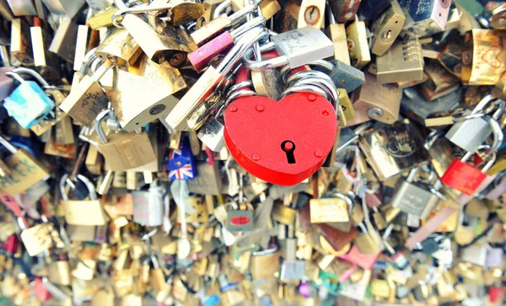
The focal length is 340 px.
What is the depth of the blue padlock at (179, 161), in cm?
42.0
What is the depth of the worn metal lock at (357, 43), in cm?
33.6
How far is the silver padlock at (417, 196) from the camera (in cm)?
43.9
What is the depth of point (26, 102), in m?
0.337
